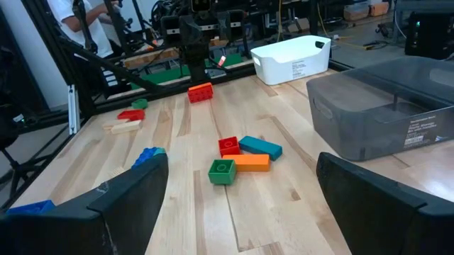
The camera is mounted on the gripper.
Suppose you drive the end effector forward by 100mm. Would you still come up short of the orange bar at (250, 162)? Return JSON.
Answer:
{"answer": true}
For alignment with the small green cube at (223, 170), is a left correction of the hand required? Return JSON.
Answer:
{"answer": true}
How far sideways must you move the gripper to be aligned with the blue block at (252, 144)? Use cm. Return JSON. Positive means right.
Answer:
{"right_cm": 3}
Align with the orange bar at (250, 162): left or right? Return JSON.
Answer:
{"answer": "right"}
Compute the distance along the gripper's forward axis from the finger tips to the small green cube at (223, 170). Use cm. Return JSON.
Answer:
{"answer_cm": 19}
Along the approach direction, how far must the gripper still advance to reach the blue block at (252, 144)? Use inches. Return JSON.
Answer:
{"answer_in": 10}
